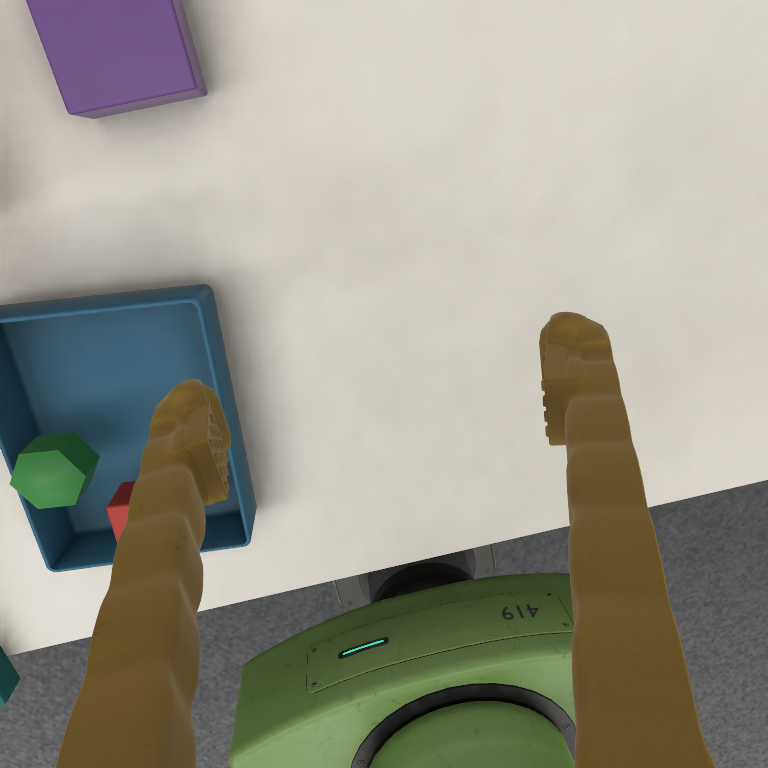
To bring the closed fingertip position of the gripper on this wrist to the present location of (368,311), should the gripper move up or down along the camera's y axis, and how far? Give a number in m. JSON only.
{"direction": "up", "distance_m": 0.050}

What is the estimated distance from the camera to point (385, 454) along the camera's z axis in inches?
17.06

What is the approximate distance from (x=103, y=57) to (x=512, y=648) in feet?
1.600

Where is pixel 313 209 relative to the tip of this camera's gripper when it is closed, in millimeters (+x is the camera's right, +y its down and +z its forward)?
(-44, -112, 188)

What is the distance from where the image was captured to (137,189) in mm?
346

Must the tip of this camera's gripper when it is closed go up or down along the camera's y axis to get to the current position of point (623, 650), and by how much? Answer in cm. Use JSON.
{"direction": "down", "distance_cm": 3.1}

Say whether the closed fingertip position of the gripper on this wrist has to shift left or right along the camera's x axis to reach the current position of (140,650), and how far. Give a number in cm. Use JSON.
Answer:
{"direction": "left", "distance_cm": 3.3}

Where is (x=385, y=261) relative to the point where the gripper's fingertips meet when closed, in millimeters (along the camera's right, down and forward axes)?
(2, -82, 205)

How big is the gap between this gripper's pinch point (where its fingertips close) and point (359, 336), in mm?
226

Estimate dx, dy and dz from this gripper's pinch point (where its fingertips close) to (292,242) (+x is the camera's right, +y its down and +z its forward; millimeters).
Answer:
(-59, -92, 194)

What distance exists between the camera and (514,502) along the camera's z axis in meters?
0.463

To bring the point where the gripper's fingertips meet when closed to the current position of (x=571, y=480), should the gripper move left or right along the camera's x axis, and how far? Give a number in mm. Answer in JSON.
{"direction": "right", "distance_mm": 34}

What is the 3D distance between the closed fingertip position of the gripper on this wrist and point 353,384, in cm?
23.7

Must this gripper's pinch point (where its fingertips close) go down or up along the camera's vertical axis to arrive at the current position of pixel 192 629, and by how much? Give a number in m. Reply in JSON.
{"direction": "down", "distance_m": 0.041}

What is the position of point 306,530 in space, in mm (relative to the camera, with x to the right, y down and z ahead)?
(-62, 118, 451)

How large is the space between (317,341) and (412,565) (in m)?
0.395

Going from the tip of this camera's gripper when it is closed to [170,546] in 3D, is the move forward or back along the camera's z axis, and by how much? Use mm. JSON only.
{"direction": "back", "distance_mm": 72}

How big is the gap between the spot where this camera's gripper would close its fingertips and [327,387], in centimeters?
23.8

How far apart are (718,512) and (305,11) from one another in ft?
5.053

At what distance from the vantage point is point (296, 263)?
1.224ft
